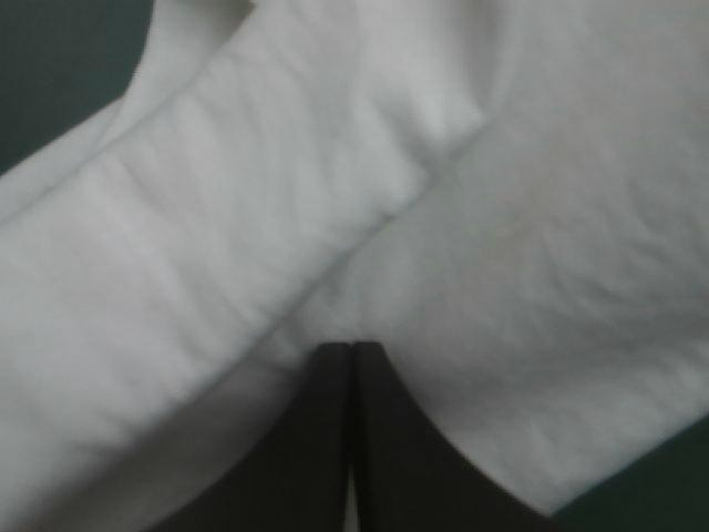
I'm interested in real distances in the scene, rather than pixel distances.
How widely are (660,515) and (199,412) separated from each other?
120 millimetres

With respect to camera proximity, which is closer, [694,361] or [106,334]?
[106,334]

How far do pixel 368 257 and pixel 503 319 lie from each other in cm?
3.3

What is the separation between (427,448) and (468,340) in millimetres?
47

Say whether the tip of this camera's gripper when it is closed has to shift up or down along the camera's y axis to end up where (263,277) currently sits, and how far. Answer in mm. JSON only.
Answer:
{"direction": "up", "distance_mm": 24}

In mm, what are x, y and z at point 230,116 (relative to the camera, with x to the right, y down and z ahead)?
(-21, -22, 98)

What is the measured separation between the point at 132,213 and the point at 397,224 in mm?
53

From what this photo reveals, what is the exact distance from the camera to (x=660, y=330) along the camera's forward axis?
0.419ft

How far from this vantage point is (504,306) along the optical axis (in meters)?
0.122

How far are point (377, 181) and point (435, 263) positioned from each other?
0.028m

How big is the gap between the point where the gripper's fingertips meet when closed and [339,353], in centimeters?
1.4

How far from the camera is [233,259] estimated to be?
0.319 ft

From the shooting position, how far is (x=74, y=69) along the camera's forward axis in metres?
0.111

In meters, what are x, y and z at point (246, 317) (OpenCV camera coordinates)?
(-0.019, 0.014, 0.100)

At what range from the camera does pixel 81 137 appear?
0.109m

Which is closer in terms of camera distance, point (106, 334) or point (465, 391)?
point (106, 334)

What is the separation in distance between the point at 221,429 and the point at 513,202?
80mm

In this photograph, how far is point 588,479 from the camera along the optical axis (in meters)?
0.126

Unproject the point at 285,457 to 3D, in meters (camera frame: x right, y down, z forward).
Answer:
(-0.009, 0.030, 0.075)

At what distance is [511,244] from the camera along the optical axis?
0.122 metres

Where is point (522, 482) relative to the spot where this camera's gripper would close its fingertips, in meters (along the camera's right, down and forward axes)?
(0.037, 0.023, 0.003)

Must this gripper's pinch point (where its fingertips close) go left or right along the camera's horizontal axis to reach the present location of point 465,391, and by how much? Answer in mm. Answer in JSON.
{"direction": "right", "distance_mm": 24}

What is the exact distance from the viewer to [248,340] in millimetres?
101

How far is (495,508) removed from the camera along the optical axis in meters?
0.062

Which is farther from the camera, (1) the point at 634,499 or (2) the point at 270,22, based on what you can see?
(1) the point at 634,499
